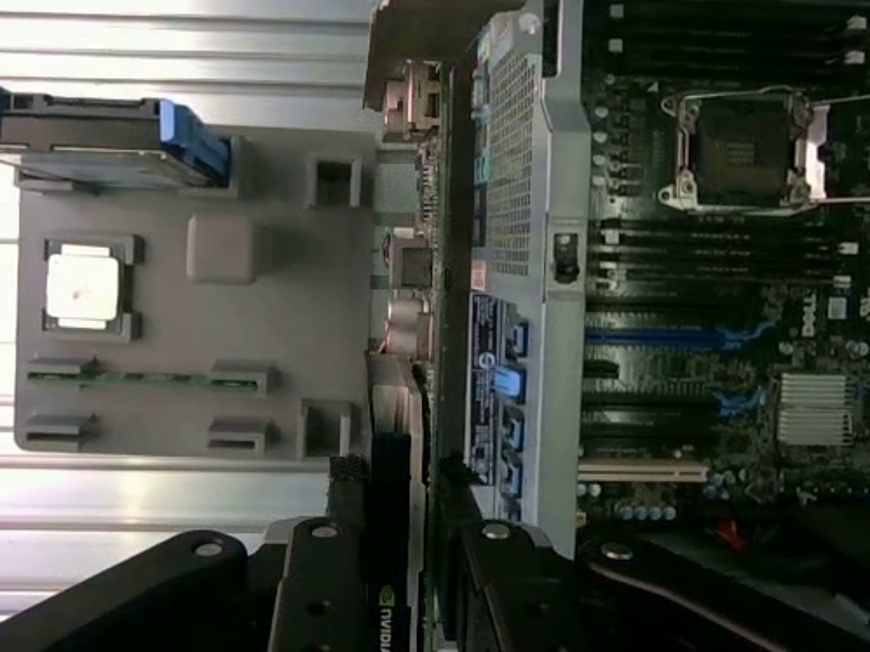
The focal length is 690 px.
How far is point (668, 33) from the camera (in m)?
0.42
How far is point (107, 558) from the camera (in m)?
0.44
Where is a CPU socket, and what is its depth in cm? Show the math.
Position in the image: (741, 140)
Edge pixels: (676, 149), (805, 151)
Apparent span = √((805 − 676)² + (151 − 149)²) = 129 px
Actual span ≈ 8.0 cm
Depth = focal length × actual span / apparent span = 690 × 8.0 / 129 = 42.8 cm
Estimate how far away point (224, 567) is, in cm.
9.4
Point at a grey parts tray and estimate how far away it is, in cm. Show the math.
Position in the image: (196, 321)
Edge pixels: (20, 288), (368, 297)
Apparent span = √((368 − 20)² + (297 − 288)²) = 348 px
Actual span ≈ 21.6 cm
Depth = focal length × actual span / apparent span = 690 × 21.6 / 348 = 42.8 cm
